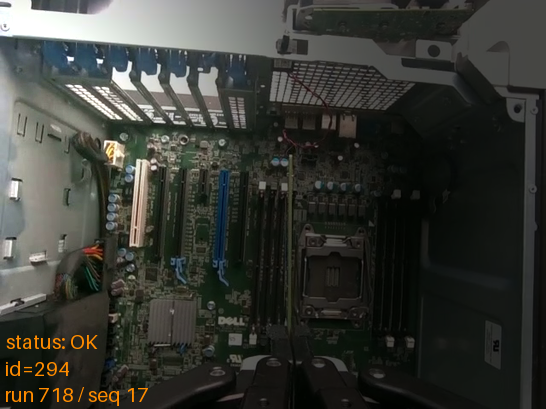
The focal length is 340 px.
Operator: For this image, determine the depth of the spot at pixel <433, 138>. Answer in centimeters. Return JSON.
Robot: {"result_cm": 30.5}
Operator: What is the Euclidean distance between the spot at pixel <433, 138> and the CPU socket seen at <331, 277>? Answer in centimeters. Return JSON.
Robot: {"result_cm": 16.4}
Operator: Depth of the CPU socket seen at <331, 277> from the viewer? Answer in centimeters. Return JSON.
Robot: {"result_cm": 34.1}
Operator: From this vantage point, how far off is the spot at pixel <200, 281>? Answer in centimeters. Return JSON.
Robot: {"result_cm": 33.7}
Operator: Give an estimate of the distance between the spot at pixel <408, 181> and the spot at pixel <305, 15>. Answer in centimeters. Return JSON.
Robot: {"result_cm": 19.3}
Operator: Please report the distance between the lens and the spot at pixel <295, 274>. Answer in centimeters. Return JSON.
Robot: {"result_cm": 34.0}
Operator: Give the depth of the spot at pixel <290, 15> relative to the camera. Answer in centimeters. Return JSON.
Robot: {"result_cm": 33.4}
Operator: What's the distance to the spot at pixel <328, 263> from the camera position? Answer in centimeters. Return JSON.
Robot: {"result_cm": 34.2}
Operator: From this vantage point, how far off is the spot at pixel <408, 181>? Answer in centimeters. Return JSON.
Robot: {"result_cm": 35.3}
